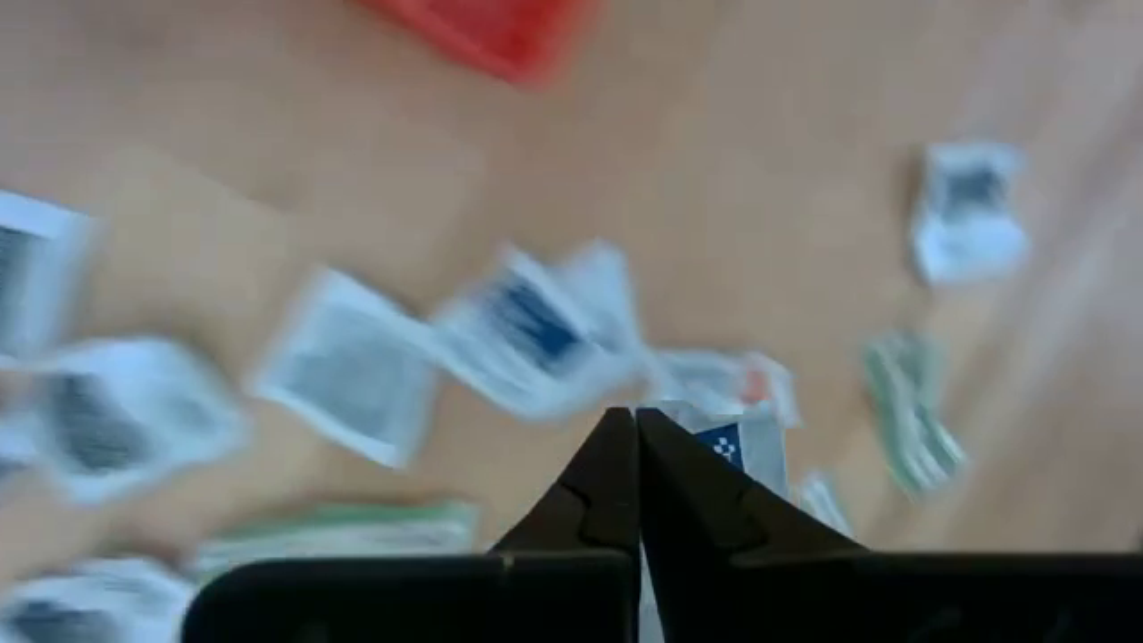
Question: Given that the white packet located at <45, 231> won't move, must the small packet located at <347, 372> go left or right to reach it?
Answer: Left

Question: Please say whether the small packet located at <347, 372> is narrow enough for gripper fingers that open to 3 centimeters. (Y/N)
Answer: N

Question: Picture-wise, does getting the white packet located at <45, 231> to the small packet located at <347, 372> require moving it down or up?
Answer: Down

